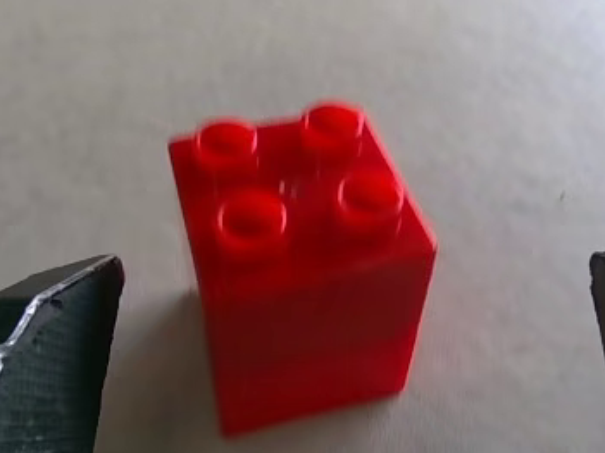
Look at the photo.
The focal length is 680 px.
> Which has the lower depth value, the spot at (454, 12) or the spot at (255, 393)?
The spot at (255, 393).
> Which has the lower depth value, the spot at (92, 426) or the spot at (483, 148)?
The spot at (92, 426).
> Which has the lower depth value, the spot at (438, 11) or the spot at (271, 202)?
The spot at (271, 202).
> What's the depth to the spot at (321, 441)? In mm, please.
108 mm.
